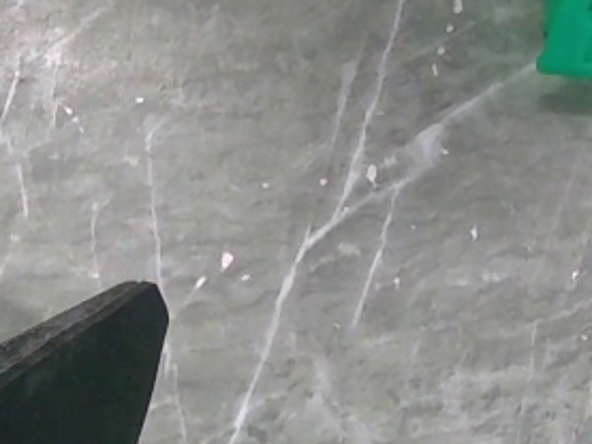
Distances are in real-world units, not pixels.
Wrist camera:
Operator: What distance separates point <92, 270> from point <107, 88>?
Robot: I get 7.1 centimetres.
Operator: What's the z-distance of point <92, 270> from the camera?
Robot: 33.3 centimetres, roughly.
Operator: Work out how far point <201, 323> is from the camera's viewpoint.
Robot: It's 33.3 centimetres away.
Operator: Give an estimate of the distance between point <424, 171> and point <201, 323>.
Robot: I get 10.7 centimetres.
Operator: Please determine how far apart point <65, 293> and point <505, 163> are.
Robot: Somewhere around 18.2 centimetres.
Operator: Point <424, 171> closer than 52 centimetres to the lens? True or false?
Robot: True.
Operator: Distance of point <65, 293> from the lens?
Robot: Point <65, 293> sits about 33.2 centimetres away.
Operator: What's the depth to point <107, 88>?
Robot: 34.0 centimetres, roughly.
